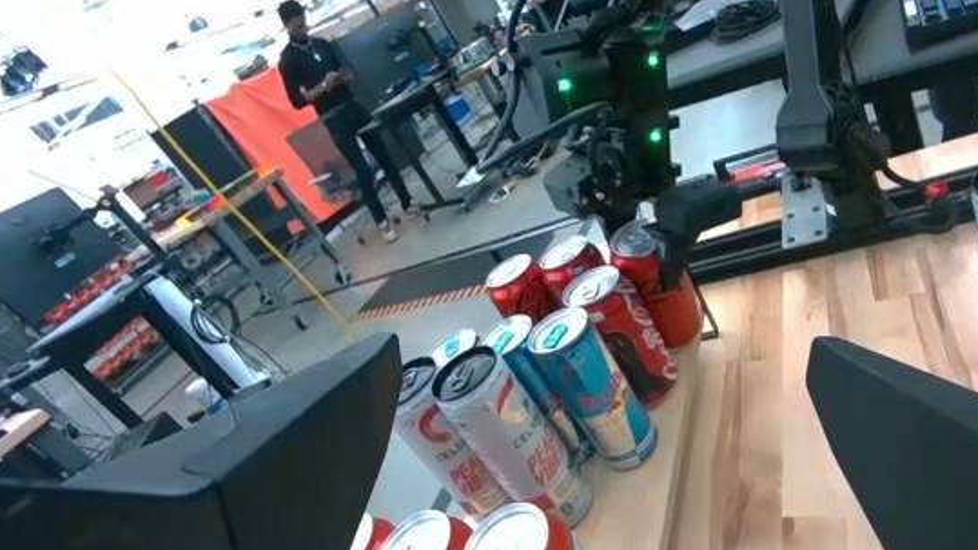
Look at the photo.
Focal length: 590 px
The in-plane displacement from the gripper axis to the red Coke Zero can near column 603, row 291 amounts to 1.2 in right and 5.4 in down.
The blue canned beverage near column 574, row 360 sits 13.0 in from the gripper's fingertips.
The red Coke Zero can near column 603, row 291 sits 15.0 in from the gripper's fingertips.
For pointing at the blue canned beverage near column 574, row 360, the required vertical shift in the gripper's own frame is down.
